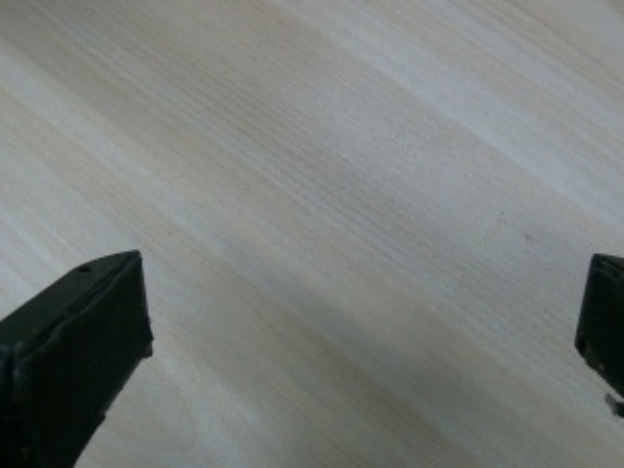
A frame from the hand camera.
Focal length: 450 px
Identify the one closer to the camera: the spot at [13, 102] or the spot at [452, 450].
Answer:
the spot at [452, 450]
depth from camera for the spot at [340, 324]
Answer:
133 mm
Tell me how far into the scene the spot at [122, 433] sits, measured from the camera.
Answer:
131 mm
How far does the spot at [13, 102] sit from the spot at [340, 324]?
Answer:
134 mm
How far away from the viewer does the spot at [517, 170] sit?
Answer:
140 mm
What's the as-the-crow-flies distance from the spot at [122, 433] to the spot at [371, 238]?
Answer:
94 mm
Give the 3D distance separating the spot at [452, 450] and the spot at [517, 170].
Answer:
87 mm
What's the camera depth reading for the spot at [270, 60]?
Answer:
153 mm
